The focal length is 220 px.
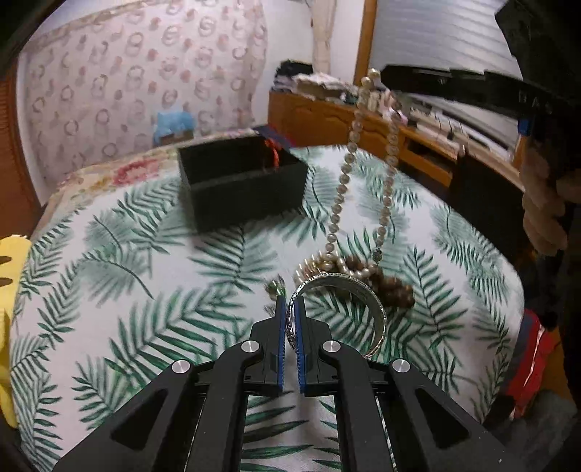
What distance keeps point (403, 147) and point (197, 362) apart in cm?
139.4

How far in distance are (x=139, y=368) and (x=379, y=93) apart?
203.5 cm

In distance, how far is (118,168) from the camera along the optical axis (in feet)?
2.96

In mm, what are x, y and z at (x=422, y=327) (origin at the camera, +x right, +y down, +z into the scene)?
(118, 71, 164)

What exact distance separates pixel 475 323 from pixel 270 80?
2435 millimetres

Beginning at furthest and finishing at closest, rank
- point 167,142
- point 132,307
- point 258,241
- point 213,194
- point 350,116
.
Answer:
point 167,142 > point 350,116 > point 258,241 > point 213,194 > point 132,307

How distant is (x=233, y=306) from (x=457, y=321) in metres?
0.21

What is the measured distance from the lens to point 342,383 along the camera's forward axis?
0.201 ft

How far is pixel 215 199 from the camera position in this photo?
197mm

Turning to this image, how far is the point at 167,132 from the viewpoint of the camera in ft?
4.94

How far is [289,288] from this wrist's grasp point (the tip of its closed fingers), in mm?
53

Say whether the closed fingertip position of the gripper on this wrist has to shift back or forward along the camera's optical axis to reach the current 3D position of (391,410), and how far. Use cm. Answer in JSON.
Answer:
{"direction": "back", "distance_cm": 7.6}

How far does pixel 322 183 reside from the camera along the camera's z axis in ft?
1.04

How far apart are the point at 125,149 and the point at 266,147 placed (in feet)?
6.39

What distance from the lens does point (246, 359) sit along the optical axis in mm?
72

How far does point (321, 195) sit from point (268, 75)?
2209 mm

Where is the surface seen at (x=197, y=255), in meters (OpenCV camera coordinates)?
(-0.087, 0.008, 0.198)

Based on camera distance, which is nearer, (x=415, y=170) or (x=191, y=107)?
(x=415, y=170)

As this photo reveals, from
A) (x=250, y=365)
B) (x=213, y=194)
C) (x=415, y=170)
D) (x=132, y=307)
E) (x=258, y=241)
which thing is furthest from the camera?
(x=415, y=170)

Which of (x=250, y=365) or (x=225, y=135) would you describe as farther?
(x=225, y=135)

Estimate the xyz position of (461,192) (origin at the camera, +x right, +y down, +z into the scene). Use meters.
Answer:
(0.642, -0.203, 0.638)

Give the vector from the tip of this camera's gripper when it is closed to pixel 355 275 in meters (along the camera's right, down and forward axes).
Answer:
(0.055, -0.011, 0.050)

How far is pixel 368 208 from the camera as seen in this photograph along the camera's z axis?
0.29 metres

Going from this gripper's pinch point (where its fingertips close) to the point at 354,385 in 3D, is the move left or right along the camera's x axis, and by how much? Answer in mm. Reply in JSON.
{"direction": "right", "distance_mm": 21}

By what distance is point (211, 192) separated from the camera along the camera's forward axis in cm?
19.0

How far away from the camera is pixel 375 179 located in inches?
14.09

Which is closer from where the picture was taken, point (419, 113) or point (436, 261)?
point (436, 261)
